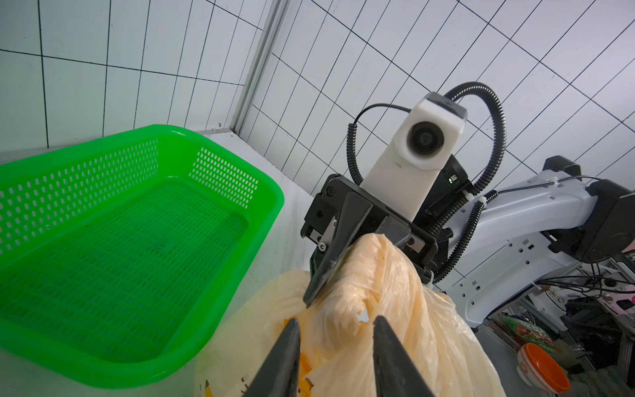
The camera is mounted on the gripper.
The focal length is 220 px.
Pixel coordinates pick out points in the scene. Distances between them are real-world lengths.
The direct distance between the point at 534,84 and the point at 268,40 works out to 70.6 cm.
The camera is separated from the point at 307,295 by 11.5 cm.
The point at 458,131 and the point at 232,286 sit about 27.8 cm from each other.
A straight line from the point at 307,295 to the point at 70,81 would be 52.2 cm long.
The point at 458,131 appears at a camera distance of 12.7 cm.
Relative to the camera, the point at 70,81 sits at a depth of 35.8 cm.
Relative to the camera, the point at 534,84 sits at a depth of 52.7 cm.
